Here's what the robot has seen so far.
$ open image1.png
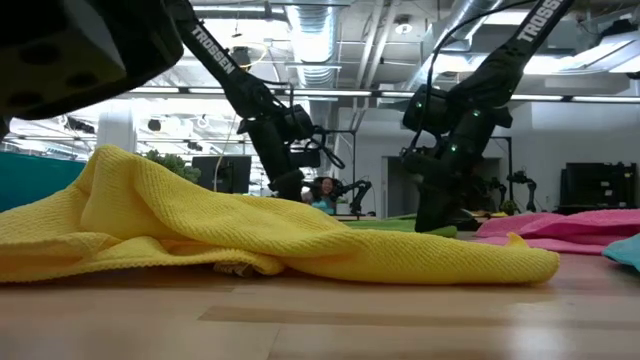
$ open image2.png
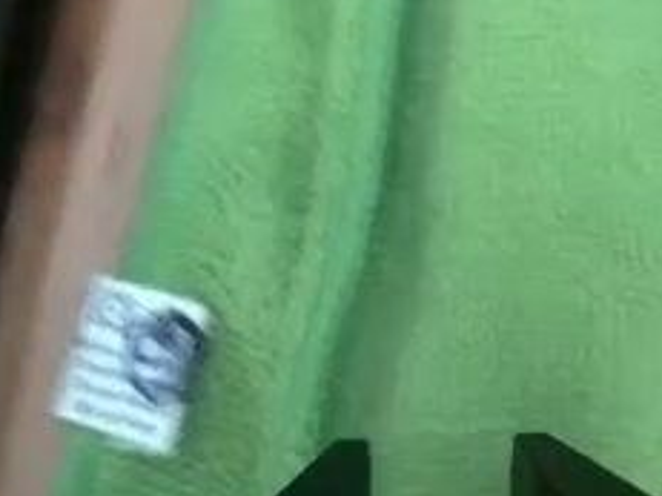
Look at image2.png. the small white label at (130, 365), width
Somewhere near 1.7 centimetres.
